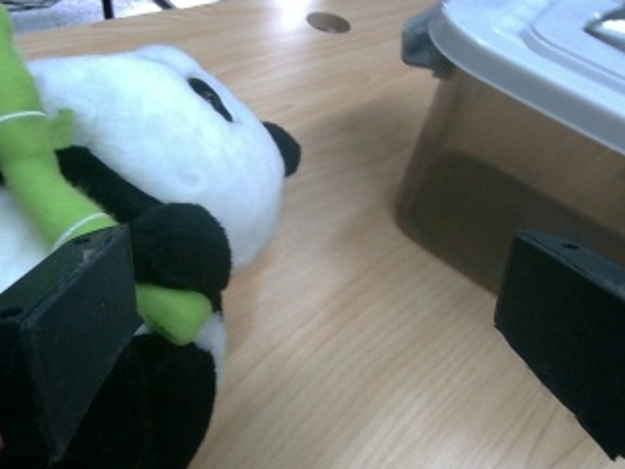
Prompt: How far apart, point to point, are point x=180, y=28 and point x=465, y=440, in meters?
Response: 0.413 m.

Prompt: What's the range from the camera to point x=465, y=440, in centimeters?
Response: 21.1 cm.

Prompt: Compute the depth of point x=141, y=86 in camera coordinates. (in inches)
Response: 5.9 in.

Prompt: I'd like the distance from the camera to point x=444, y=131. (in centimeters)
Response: 23.5 cm.

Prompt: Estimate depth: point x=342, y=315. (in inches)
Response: 9.4 in.

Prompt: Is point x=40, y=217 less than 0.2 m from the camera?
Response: Yes.

